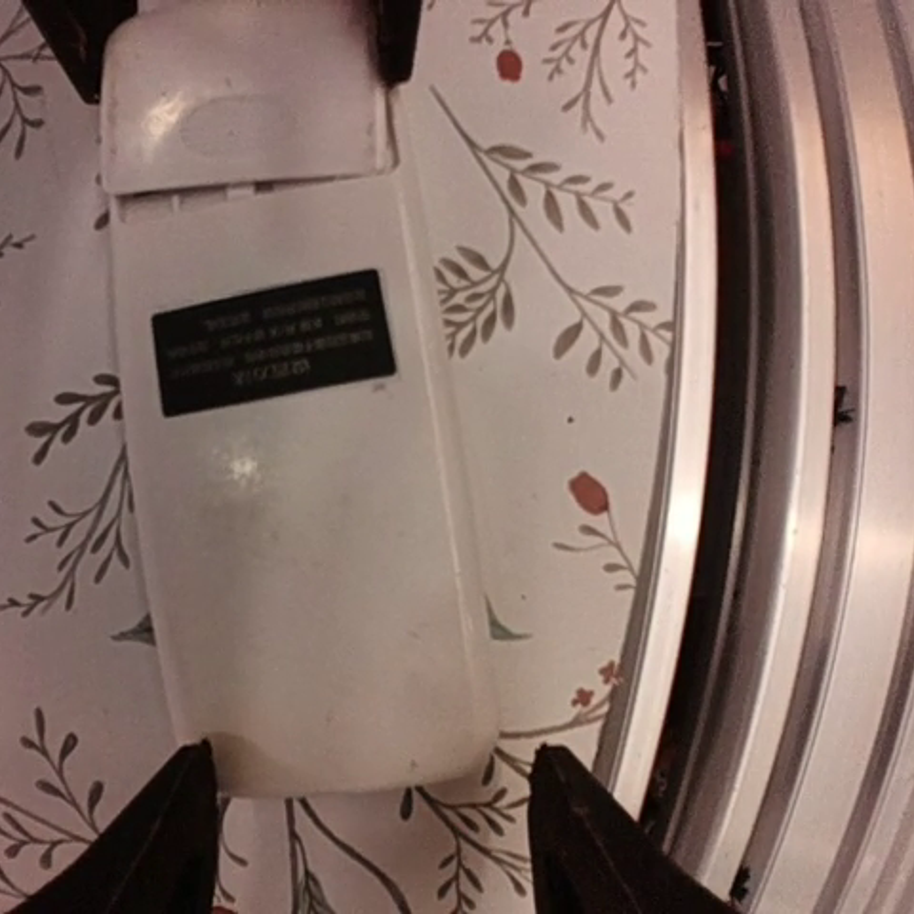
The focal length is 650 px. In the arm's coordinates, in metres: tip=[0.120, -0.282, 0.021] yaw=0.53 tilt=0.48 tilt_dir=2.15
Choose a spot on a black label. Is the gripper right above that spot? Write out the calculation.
Black label: at (311, 334)
Where the gripper would land: (373, 774)
Offset right in the picture ≈ -0.008 m
Offset up in the picture ≈ 0.069 m
Picture right, in the arm's axes = (cos(yaw), sin(yaw)) = (cos(0.53), sin(0.53)) = (0.863, 0.506)
Picture up, in the arm's axes = (-sin(yaw), cos(yaw)) = (-0.506, 0.863)
Move = offset right × picture right + offset up × picture up = -0.008 × (0.863, 0.506) + 0.069 × (-0.506, 0.863) = (-0.042, 0.055) m
Goal = tip + move = (0.120, -0.282) + (-0.042, 0.055) = (0.078, -0.227) m
Distance to move = √((-0.042)² + 0.055²) = 0.069 m
Lined up (within 0.02 m)? 0.069 ≥ 0.02, so no
